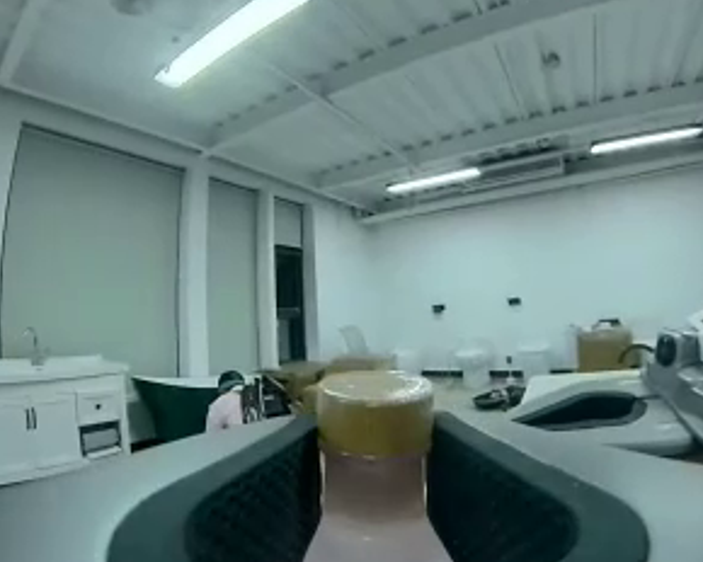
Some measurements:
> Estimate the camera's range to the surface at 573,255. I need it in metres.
Somewhere near 4.779 metres.
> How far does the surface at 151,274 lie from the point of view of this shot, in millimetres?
About 3386 millimetres.
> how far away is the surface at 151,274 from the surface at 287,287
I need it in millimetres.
2059 millimetres or so.
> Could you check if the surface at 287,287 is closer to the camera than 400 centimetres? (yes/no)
no
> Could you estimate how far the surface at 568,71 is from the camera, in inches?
104.5 inches or so.
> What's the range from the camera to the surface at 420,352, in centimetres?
It's roughly 606.1 centimetres from the lens.
